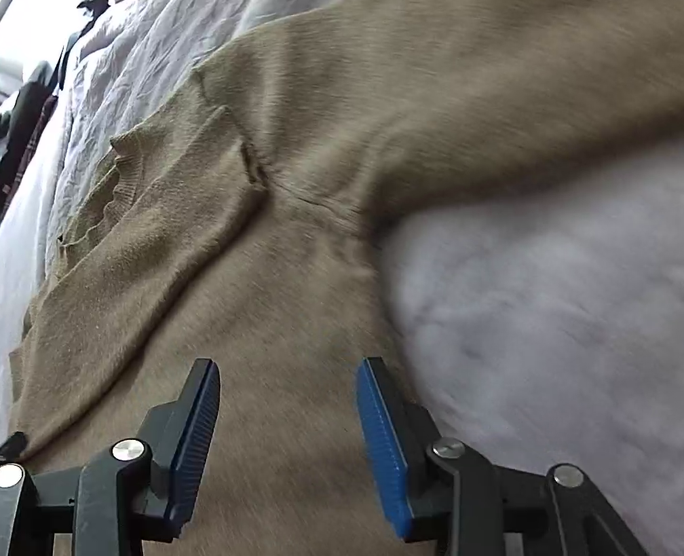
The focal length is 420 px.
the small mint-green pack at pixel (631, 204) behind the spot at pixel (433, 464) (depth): no small mint-green pack visible
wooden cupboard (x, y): wooden cupboard not visible
